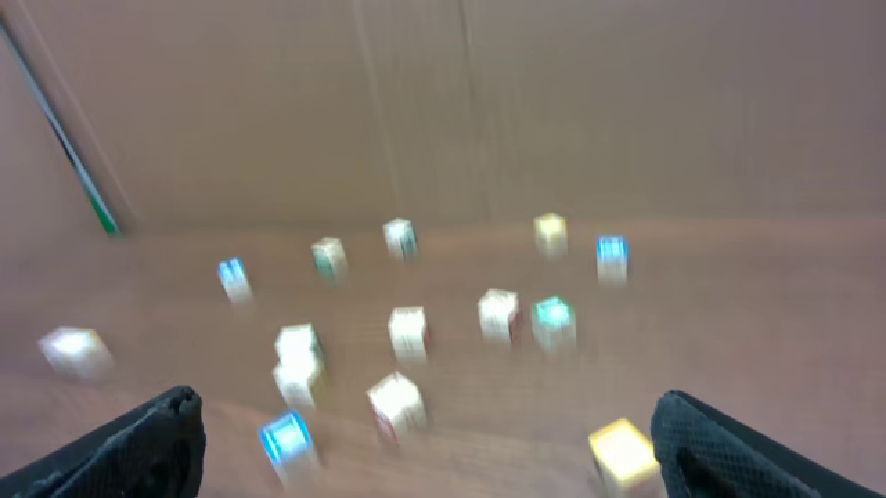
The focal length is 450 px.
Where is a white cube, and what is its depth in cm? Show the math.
Position in the image: (395, 396)
Edges: (388, 378), (406, 433)
Apparent span = √((406 - 388)² + (433 - 378)²) = 58 px
Real span ≈ 4.3 cm
Depth = focal length · real span / apparent span = 450 · 4.3 / 58 = 33.4 cm
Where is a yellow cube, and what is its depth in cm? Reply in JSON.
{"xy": [619, 443], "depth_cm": 27.2}
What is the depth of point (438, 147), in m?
0.622
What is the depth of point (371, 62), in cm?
59.2
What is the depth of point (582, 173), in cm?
57.9
